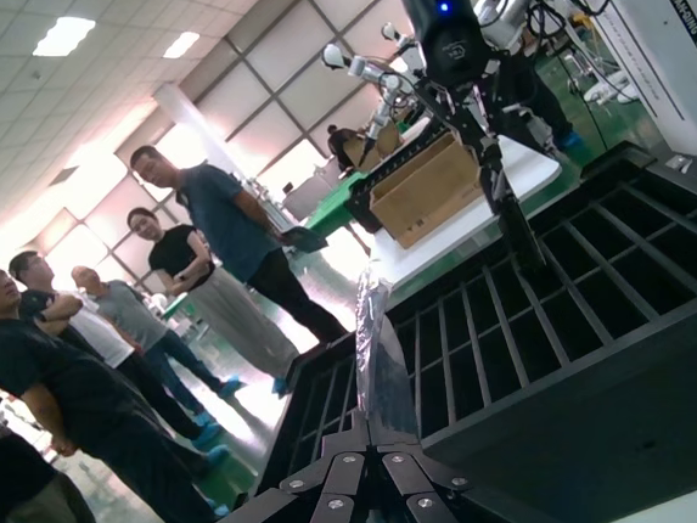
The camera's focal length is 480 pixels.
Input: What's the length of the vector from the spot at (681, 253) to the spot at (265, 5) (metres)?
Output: 6.66 meters
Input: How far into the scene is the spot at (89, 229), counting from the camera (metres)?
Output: 6.41 meters
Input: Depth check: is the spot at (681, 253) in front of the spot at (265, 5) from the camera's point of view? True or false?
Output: True
